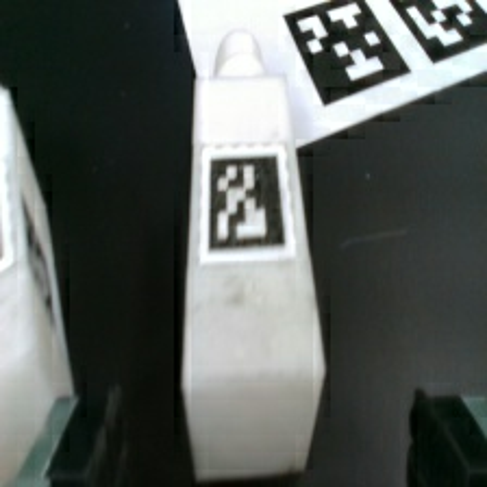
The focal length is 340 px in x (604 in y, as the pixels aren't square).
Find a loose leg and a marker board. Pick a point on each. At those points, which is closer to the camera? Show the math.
Loose leg: at (251, 261), depth ≈ 8.3 cm
Marker board: at (370, 48), depth ≈ 17.2 cm
Compare the depths: 8.3 < 17.2
Closer: loose leg
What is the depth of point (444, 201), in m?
0.13
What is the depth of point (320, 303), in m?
0.11
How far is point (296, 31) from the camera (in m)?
0.18
